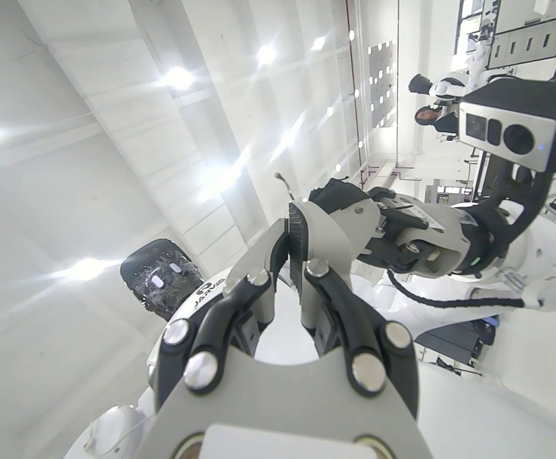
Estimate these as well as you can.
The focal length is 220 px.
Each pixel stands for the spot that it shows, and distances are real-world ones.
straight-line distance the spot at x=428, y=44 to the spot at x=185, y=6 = 5.61 m
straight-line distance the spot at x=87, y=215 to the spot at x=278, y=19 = 4.94 m
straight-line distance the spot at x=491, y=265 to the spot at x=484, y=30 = 3.44 m
